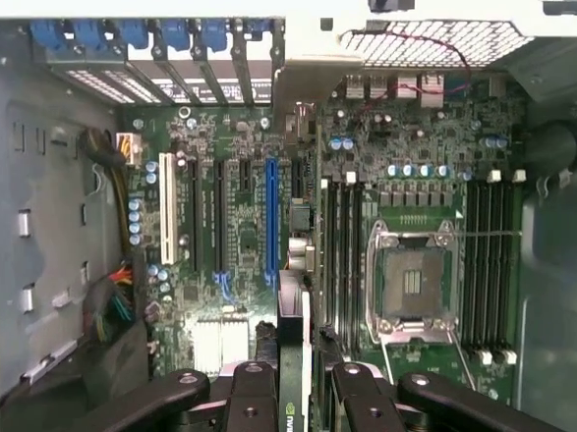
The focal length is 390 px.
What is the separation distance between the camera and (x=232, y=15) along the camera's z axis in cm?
15.6

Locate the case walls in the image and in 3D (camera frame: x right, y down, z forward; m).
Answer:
(23, 224), at (-0.131, 0.004, 0.185)

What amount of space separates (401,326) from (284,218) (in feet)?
0.432

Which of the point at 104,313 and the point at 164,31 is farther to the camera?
the point at 104,313

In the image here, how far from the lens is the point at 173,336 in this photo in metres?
0.315

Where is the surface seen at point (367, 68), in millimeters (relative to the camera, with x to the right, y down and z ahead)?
(56, -105, 275)

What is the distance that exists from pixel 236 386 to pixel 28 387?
0.151 meters

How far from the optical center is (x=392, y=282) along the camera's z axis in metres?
0.320

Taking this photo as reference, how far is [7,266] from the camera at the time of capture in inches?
6.89

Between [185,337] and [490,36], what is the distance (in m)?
0.298

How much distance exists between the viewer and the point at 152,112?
0.303m

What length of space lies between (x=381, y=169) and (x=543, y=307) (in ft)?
0.535

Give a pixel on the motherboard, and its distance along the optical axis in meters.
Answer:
[239,244], 0.313 meters

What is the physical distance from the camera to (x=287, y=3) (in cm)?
15.7

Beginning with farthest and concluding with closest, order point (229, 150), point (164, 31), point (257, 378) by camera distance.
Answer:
point (229, 150) > point (164, 31) > point (257, 378)

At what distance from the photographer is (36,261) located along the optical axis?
0.649 ft

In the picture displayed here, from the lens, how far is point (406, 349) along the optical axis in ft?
1.070

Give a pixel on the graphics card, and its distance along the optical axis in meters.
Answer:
[292,323], 0.128 meters

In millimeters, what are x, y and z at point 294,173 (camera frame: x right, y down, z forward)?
(5, -34, 305)

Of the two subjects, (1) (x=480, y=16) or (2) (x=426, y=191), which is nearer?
(1) (x=480, y=16)
